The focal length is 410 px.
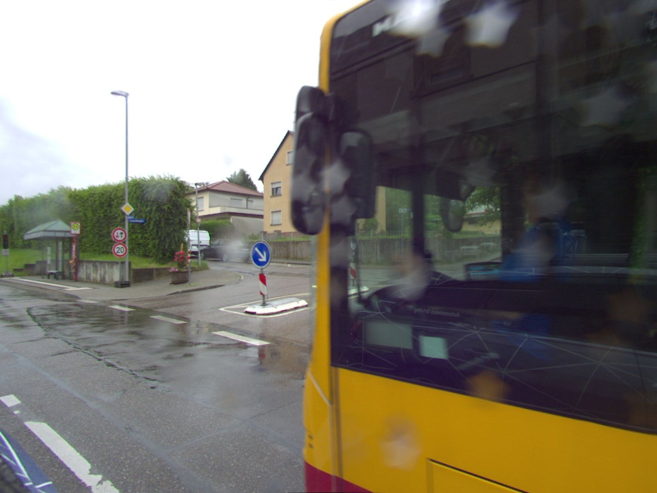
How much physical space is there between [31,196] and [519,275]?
1395 inches

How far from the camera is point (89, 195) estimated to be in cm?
2498

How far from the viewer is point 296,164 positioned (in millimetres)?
37601

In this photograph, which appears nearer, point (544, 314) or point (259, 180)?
point (544, 314)

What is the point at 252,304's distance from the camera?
11.0 meters

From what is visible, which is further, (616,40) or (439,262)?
(439,262)

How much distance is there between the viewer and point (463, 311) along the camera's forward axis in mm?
8786

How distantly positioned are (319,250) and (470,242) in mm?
8948

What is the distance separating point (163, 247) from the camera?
19746mm

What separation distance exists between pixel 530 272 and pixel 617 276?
16.0 m

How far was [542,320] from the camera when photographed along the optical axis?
24.5ft

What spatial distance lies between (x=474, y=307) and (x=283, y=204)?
30906mm

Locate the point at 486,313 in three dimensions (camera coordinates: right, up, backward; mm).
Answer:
(3360, -1375, -8654)

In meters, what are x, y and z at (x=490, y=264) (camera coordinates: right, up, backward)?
(8.19, -0.89, -20.47)

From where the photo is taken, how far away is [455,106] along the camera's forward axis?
1.60 m

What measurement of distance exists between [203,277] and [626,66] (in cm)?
1849

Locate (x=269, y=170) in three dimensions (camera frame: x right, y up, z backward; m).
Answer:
(-5.78, 7.25, -40.29)

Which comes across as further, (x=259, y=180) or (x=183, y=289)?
(x=259, y=180)

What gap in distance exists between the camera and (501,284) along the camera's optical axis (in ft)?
40.6

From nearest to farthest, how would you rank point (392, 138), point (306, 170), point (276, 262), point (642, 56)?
point (642, 56) < point (392, 138) < point (276, 262) < point (306, 170)

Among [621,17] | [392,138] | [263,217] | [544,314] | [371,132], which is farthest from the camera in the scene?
[263,217]

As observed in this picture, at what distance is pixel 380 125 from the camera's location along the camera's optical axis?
180cm

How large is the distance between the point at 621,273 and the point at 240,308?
9497 mm
